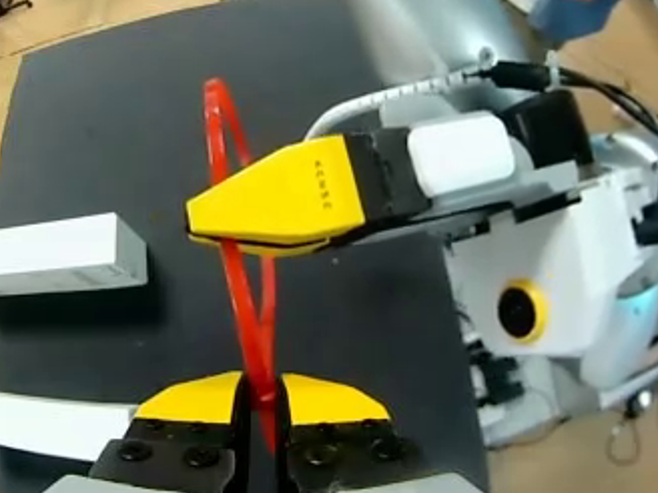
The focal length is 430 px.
In this image, the depth of the spot at (x=596, y=41) is roughly 72in.
The image puts the spot at (x=23, y=323) at a depth of 20in.
The segment joining the spot at (x=279, y=59) and the spot at (x=596, y=41) has a length of 85in.
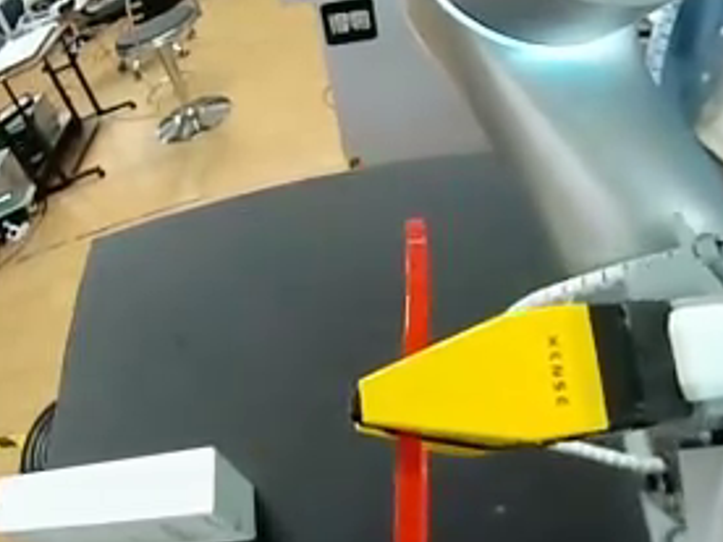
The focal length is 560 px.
In this image, the depth of the spot at (x=533, y=456) is roughly 21in.
The image puts the spot at (x=111, y=221) at a depth of 88in.
The segment joining the spot at (x=242, y=189) and the spot at (x=533, y=456) has a length of 73in.
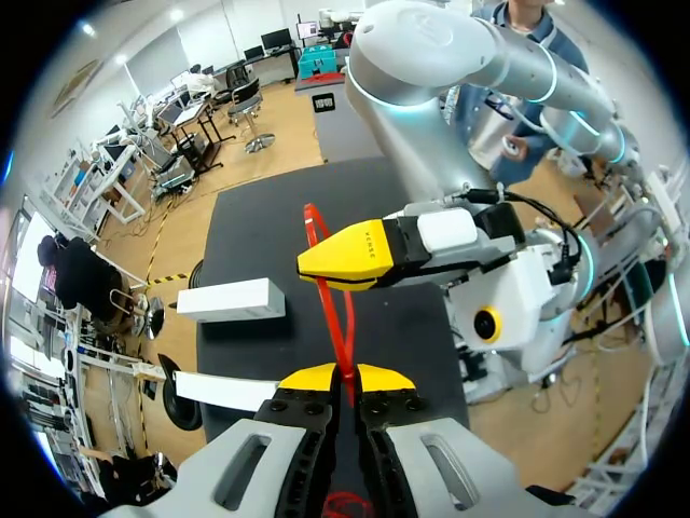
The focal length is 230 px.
In this image, the depth of the spot at (x=199, y=226) is roughly 70in.
The image puts the spot at (x=286, y=206) at a depth of 28in.
The segment joining the spot at (x=452, y=342) and the spot at (x=525, y=275) has a length of 17in.
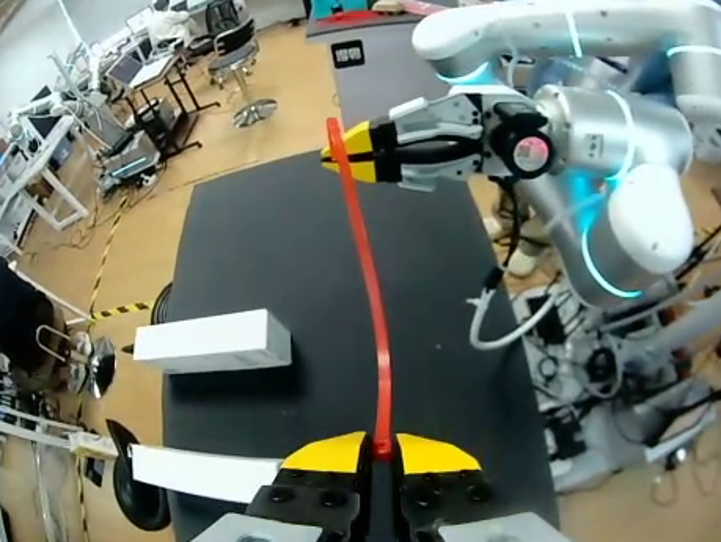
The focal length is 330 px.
In this image, the depth of the spot at (x=137, y=398) is roughly 55in.
The image puts the spot at (x=385, y=223) at a depth of 26in.
The segment joining the spot at (x=324, y=161) and the spot at (x=128, y=288) has a length of 82in.
